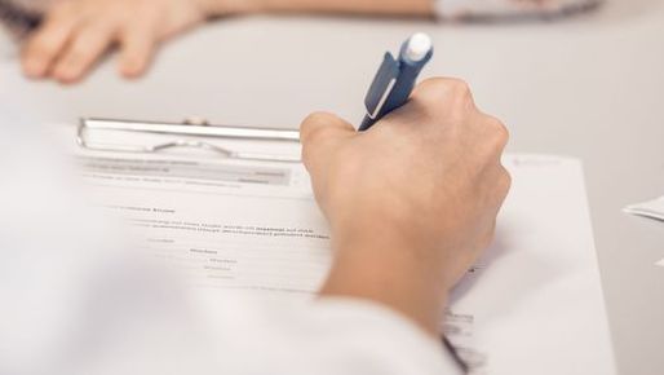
- How far off is the metal clipboard clip from whoever took this picture? Use mm.
- 619 millimeters
- How far does the metal clipboard clip extend at its longest? Use mm.
- 111 millimeters
